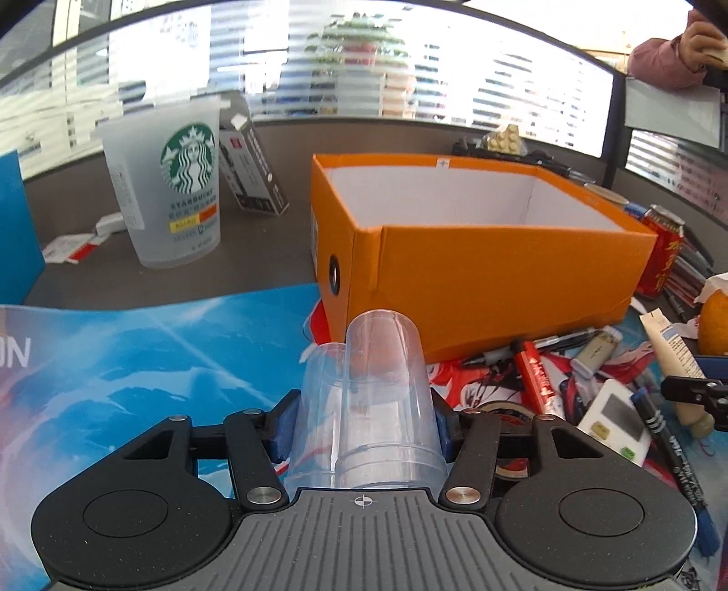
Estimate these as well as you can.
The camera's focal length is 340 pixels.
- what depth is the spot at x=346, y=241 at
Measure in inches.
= 7.0
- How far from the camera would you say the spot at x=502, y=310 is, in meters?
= 0.211
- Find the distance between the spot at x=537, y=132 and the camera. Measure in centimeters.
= 50.5
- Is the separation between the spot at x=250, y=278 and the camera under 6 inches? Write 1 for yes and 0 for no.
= 0
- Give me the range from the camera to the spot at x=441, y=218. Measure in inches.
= 14.9
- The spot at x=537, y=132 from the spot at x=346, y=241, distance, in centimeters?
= 55.1
